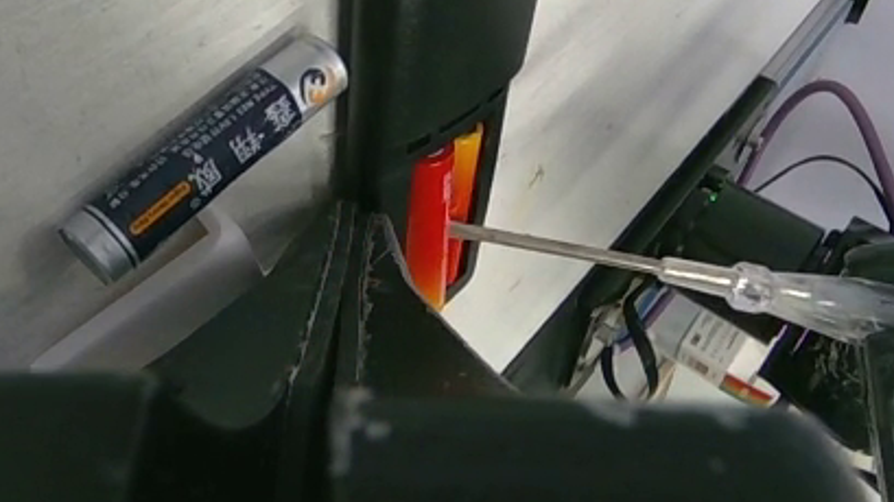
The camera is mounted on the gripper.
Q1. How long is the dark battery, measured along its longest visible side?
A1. 4.3cm

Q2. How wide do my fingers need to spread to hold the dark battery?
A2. 1.1cm

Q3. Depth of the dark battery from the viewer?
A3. 10.7cm

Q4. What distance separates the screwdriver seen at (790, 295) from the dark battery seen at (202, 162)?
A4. 12.7cm

